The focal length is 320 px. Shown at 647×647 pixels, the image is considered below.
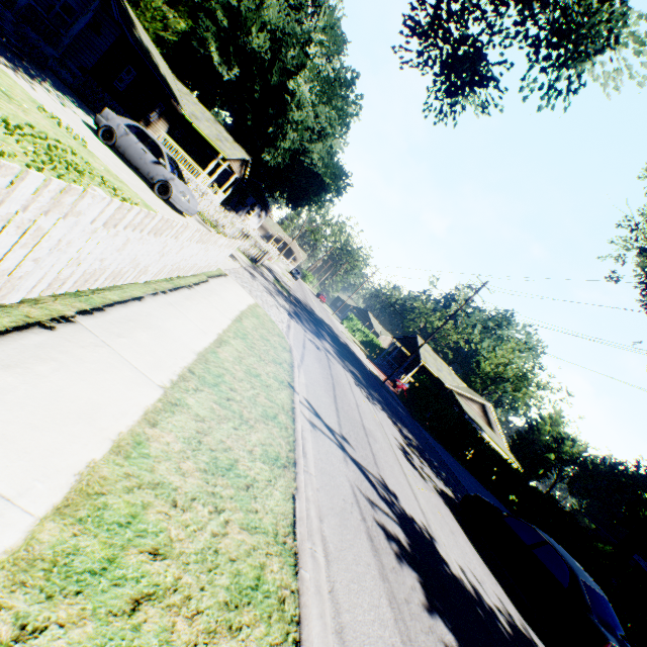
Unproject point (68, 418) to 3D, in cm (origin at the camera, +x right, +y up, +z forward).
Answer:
(-184, -68, 233)

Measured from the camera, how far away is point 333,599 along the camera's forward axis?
10.3 ft

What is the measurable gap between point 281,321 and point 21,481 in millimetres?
10959

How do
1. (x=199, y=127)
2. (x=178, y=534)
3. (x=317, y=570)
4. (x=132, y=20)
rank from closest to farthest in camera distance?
(x=178, y=534) < (x=317, y=570) < (x=132, y=20) < (x=199, y=127)

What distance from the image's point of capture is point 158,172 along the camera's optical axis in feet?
42.8

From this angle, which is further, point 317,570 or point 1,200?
point 317,570

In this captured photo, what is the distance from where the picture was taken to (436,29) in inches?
569

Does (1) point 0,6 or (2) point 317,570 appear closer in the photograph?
(2) point 317,570

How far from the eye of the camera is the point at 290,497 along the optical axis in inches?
146

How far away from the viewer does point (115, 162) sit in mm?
12016

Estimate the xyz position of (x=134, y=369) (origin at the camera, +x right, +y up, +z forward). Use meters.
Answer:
(-1.95, -0.47, 3.34)

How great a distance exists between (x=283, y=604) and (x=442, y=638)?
2.99 metres

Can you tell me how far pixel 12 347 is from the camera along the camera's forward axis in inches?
95.7

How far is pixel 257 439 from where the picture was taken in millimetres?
4141

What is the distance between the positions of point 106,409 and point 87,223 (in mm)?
1615

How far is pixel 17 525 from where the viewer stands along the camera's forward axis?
1.65 metres

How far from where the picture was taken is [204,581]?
216cm

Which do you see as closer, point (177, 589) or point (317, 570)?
point (177, 589)

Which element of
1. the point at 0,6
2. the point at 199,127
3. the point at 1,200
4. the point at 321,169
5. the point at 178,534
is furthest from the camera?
the point at 321,169

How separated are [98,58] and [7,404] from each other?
25701 mm

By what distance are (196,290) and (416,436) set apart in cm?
1471

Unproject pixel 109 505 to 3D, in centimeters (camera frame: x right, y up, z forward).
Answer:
(-137, -117, 207)

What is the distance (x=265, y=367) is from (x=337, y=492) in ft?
9.00
